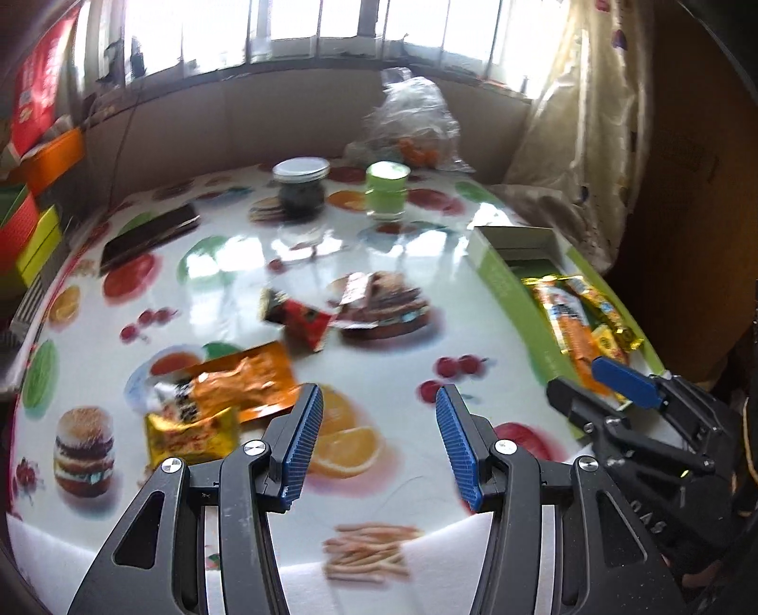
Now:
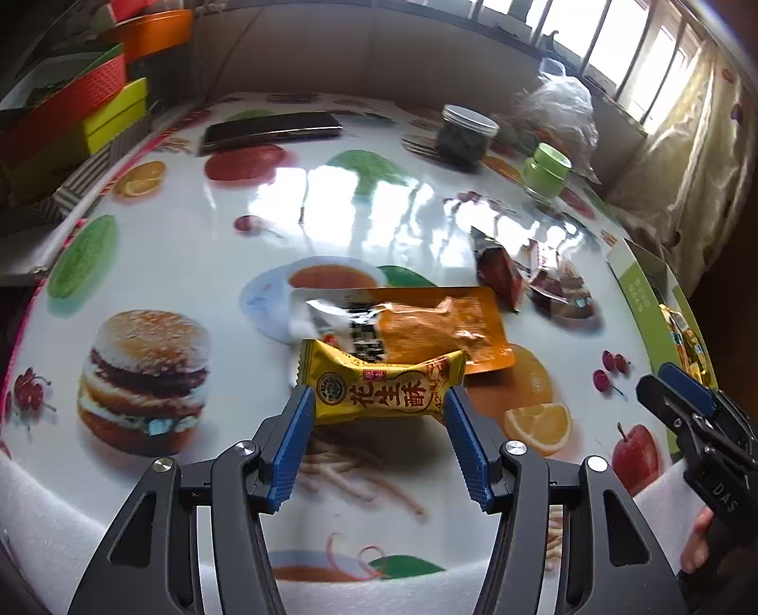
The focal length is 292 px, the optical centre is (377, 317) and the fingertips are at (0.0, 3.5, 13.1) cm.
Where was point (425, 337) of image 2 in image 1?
[223, 395]
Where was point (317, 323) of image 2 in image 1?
[160, 398]
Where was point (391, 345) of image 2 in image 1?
[202, 405]
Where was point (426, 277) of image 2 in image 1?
[238, 344]
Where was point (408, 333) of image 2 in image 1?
[211, 395]
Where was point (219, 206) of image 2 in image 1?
[112, 320]
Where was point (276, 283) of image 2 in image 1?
[142, 375]
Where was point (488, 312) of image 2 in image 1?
[279, 362]
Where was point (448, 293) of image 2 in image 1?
[245, 355]
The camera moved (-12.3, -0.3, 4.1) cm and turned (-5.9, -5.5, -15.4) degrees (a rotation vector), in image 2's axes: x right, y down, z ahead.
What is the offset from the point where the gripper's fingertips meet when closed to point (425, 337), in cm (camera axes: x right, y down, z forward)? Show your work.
In image 1: (223, 395)
Lens distortion: too large to triangulate
Depth by eye ≈ 15.0 cm
Right of the camera = (x − centre x) × depth ÷ focal length = (425 − 377) × 15.0 ÷ 292 = 2.5 cm
Down from the camera = (y − centre y) × depth ÷ focal length = (337 − 317) × 15.0 ÷ 292 = 1.0 cm
Offset = (right, down, depth) − fingertips = (2.5, 1.0, 15.0) − (0.0, 3.5, 13.1) = (2.5, -2.5, 1.9) cm
Between the fingers? no
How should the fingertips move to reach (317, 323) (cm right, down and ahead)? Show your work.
In image 1: (160, 398)
Lens distortion: too large to triangulate
Depth by eye ≈ 14.6 cm
Right of the camera = (x − centre x) × depth ÷ focal length = (317 − 377) × 14.6 ÷ 292 = -3.0 cm
Down from the camera = (y − centre y) × depth ÷ focal length = (323 − 317) × 14.6 ÷ 292 = 0.3 cm
Offset = (right, down, depth) − fingertips = (-3.0, 0.3, 14.6) − (0.0, 3.5, 13.1) = (-3.0, -3.2, 1.5) cm
Between the fingers? no
